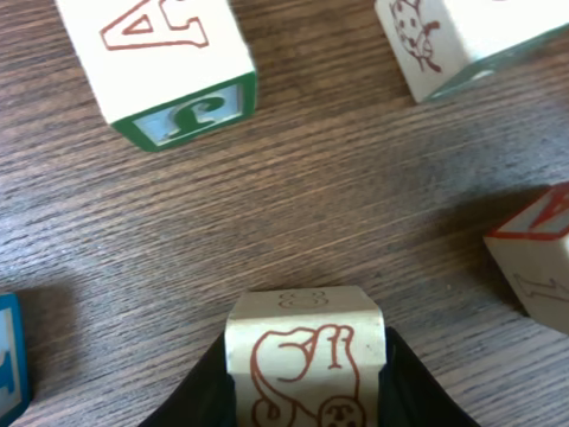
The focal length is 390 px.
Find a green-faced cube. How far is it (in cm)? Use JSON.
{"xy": [160, 48], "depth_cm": 7.2}
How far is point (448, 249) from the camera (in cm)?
11.0
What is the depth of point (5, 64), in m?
0.097
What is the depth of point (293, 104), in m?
0.106
